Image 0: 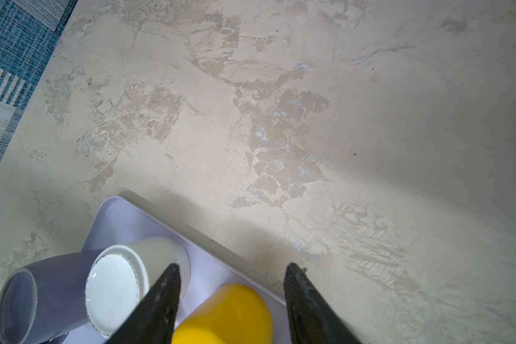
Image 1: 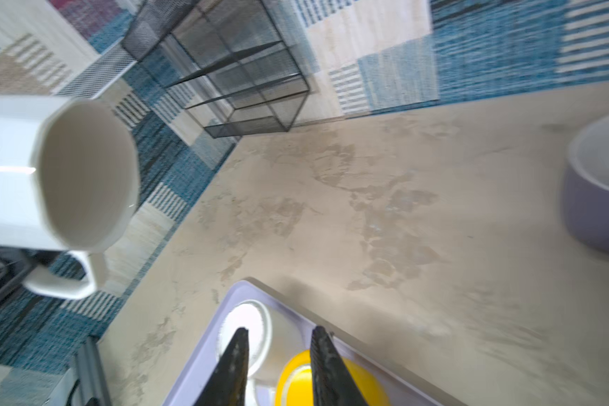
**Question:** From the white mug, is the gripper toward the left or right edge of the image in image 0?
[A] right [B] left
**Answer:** [A] right

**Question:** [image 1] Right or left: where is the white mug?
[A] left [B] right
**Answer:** [A] left

